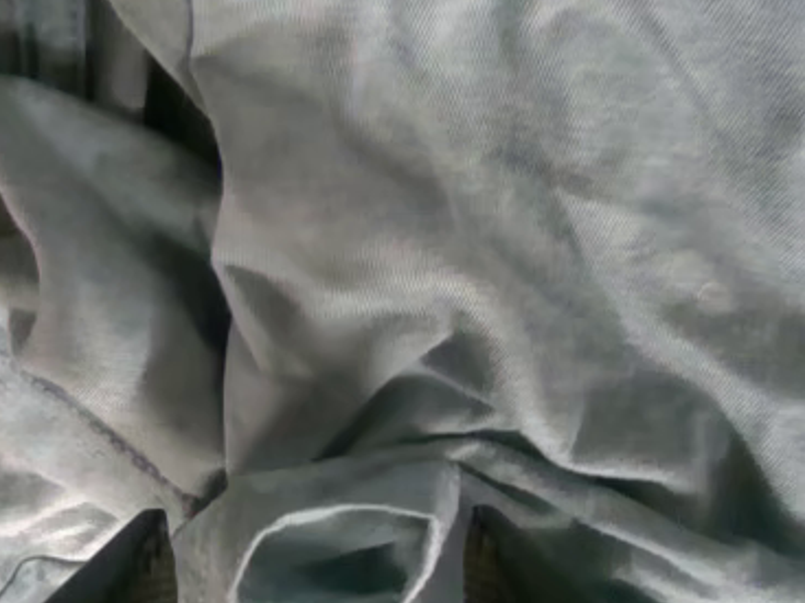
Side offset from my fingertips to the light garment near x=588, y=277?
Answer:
That's 0.045 metres right.
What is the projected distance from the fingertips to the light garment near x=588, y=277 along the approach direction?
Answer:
Roughly 0.038 metres.
